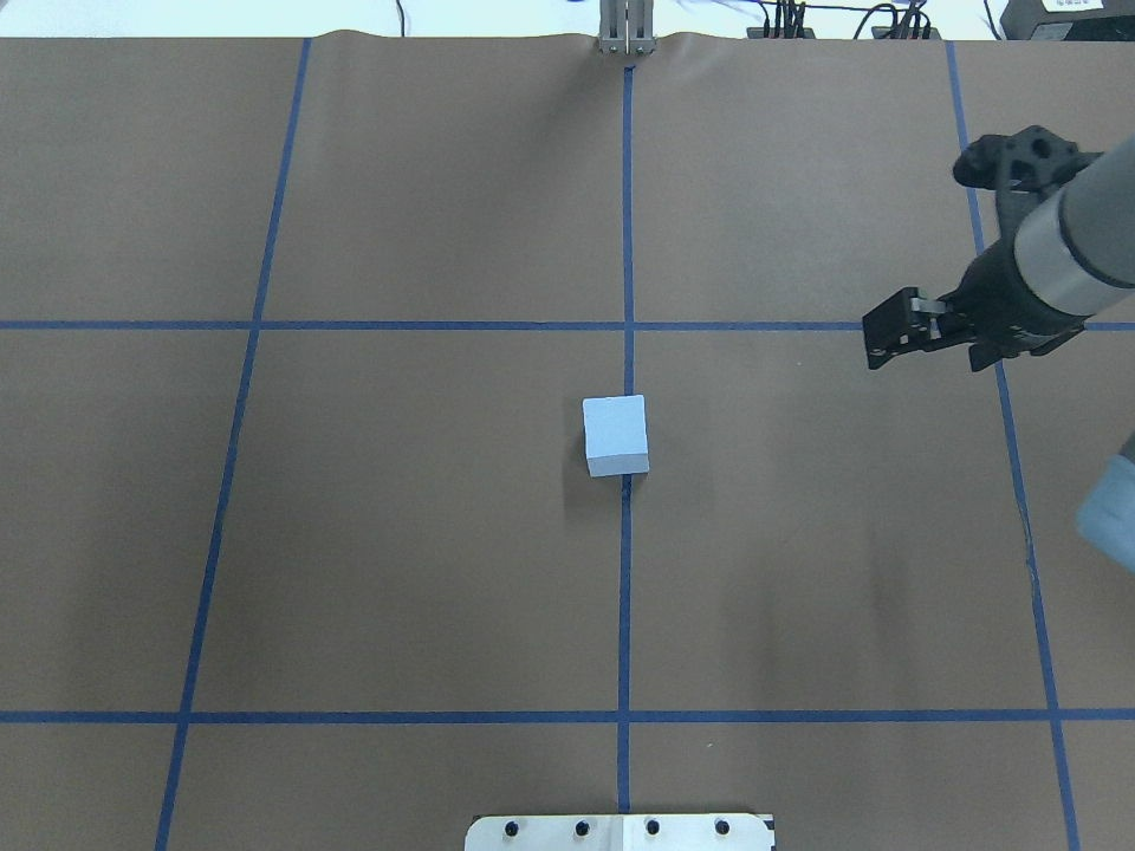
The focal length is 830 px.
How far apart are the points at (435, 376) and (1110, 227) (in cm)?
77.8
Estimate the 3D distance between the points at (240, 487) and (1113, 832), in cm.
87.6
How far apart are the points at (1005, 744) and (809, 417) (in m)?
0.35
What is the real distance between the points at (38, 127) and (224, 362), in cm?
41.1
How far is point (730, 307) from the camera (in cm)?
90.5
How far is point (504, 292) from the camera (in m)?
0.91
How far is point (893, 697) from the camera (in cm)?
76.6
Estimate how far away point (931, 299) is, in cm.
91.7
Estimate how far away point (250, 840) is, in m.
0.71
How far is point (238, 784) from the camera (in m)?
0.73
